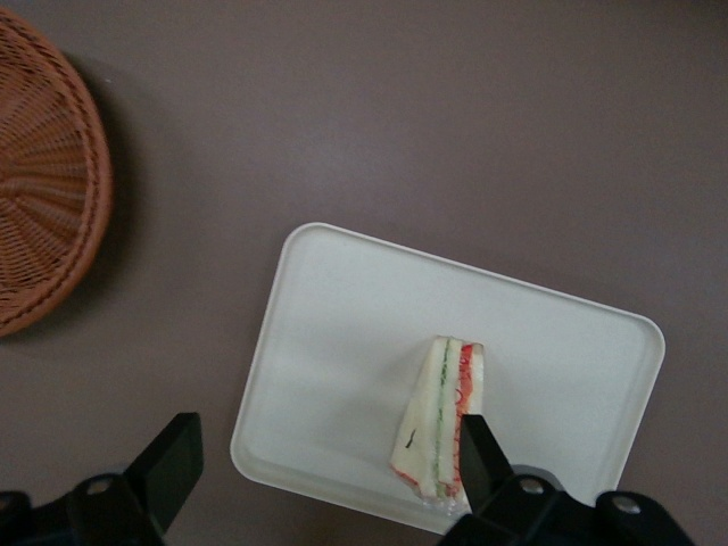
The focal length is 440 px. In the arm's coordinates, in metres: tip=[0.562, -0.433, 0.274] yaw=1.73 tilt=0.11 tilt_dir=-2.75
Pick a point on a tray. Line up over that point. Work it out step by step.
Tray: at (340, 331)
Where the gripper would land: (360, 316)
Error right in the image ≈ -0.020 m
Error up in the image ≈ -0.015 m
Image right, in the arm's axes = (cos(yaw), sin(yaw)) = (cos(1.73), sin(1.73)) = (-0.159, 0.987)
Image up, in the arm's axes = (-sin(yaw), cos(yaw)) = (-0.987, -0.159)
Move = error right × image right + error up × image up = -0.020 × (-0.159, 0.987) + (-0.015) × (-0.987, -0.159) = (0.018, -0.017) m
Goal = tip + move = (0.562, -0.433) + (0.018, -0.017) = (0.580, -0.450) m
Distance to move = √(0.018² + (-0.017)²) = 0.025 m
Lined up before moving (within 0.02 m)? 0.025 ≥ 0.02, so no
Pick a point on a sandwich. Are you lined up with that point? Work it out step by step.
Sandwich: at (441, 412)
Where the gripper would land: (360, 316)
Error right in the image ≈ 0.072 m
Error up in the image ≈ -0.078 m
Image right, in the arm's axes = (cos(yaw), sin(yaw)) = (cos(1.73), sin(1.73)) = (-0.159, 0.987)
Image up, in the arm's axes = (-sin(yaw), cos(yaw)) = (-0.987, -0.159)
Move = error right × image right + error up × image up = 0.072 × (-0.159, 0.987) + (-0.078) × (-0.987, -0.159) = (0.066, 0.083) m
Goal = tip + move = (0.562, -0.433) + (0.066, 0.083) = (0.628, -0.350) m
Distance to move = √(0.066² + 0.083²) = 0.106 m
Lined up (within 0.02 m)? 0.106 ≥ 0.02, so no
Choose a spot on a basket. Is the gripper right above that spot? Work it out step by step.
Basket: at (40, 182)
Where the gripper would land: (360, 316)
Error right in the image ≈ -0.298 m
Error up in the image ≈ 0.130 m
Image right, in the arm's axes = (cos(yaw), sin(yaw)) = (cos(1.73), sin(1.73)) = (-0.159, 0.987)
Image up, in the arm's axes = (-sin(yaw), cos(yaw)) = (-0.987, -0.159)
Move = error right × image right + error up × image up = -0.298 × (-0.159, 0.987) + 0.130 × (-0.987, -0.159) = (-0.081, -0.315) m
Goal = tip + move = (0.562, -0.433) + (-0.081, -0.315) = (0.481, -0.748) m
Distance to move = √((-0.081)² + (-0.315)²) = 0.325 m
Lined up (within 0.02 m)? 0.325 ≥ 0.02, so no
